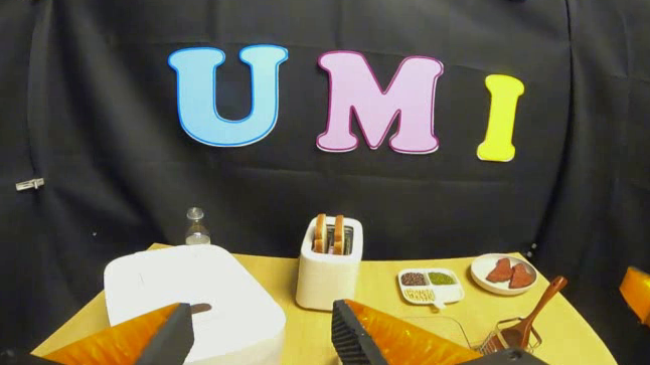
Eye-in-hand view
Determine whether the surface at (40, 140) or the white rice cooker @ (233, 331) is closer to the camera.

The white rice cooker @ (233, 331) is closer.

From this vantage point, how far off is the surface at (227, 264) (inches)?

It's 21.1 inches away.

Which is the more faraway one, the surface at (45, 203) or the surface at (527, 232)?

The surface at (527, 232) is further.

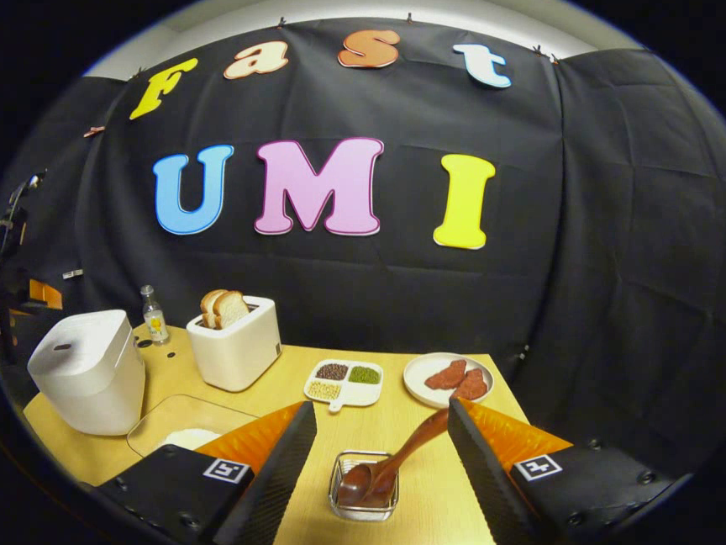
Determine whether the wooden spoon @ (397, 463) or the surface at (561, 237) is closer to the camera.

The wooden spoon @ (397, 463) is closer.

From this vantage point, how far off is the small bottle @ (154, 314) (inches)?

It's 22.6 inches away.

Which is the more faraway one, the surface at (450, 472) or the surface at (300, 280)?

The surface at (300, 280) is further.

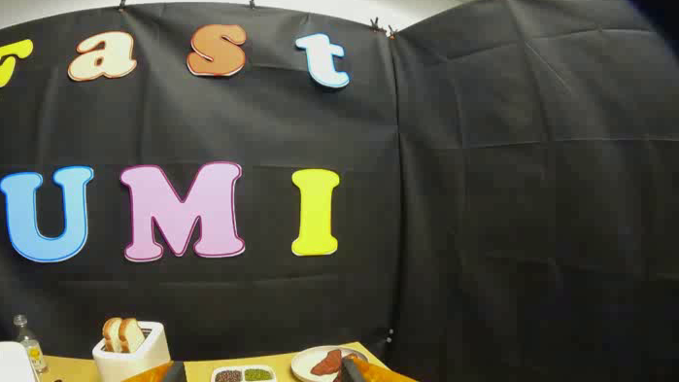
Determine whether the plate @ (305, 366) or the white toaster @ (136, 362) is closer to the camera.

The white toaster is closer.

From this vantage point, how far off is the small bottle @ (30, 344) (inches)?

It's 14.4 inches away.

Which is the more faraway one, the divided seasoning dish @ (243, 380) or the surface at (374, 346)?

The surface at (374, 346) is further.

